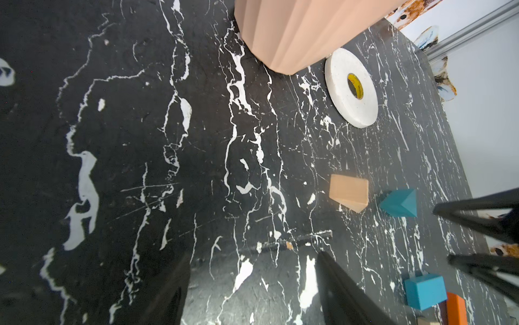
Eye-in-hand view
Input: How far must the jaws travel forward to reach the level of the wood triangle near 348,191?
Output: 10.7 centimeters
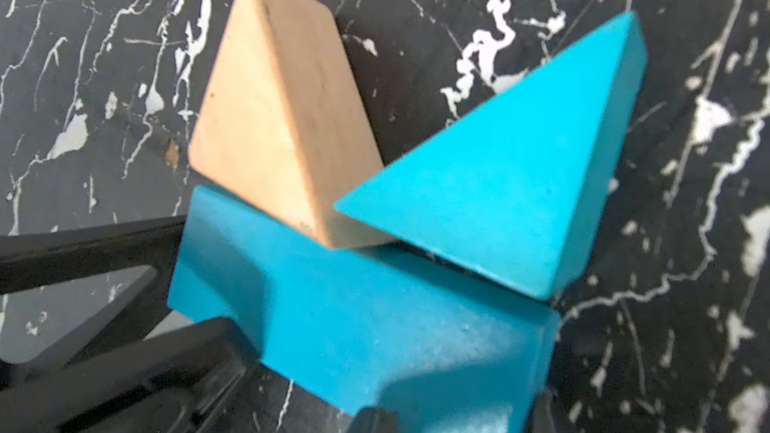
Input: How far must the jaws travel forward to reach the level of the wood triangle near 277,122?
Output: 2.3 centimeters
